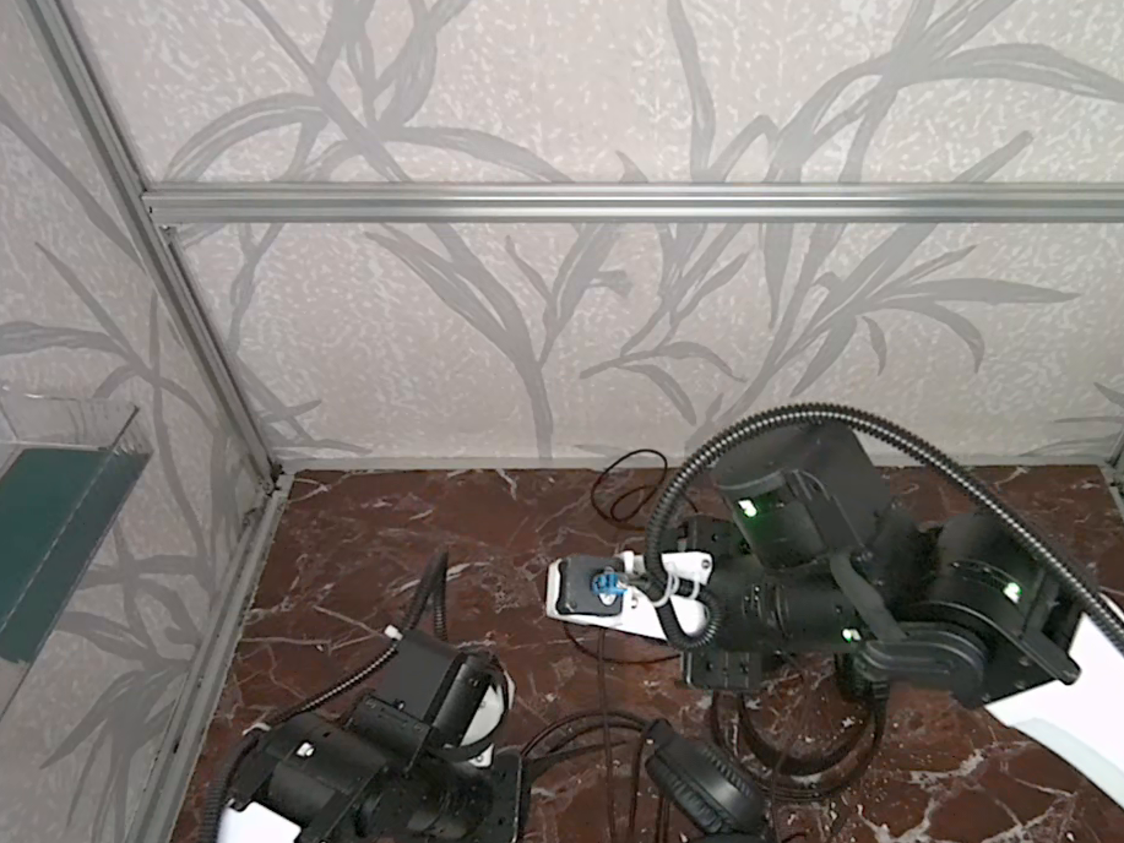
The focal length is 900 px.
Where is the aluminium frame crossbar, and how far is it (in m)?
(162, 200), 0.955 m
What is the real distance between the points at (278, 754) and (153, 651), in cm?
63.2
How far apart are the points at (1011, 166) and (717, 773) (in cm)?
72.9
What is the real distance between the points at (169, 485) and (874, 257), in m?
0.866
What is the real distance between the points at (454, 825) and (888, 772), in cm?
50.8
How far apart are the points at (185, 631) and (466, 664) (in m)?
0.667
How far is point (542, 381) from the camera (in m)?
1.181
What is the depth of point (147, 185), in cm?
94.3
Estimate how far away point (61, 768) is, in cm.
86.8
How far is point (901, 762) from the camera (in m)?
0.960
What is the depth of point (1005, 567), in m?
0.400
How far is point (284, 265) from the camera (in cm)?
103.7
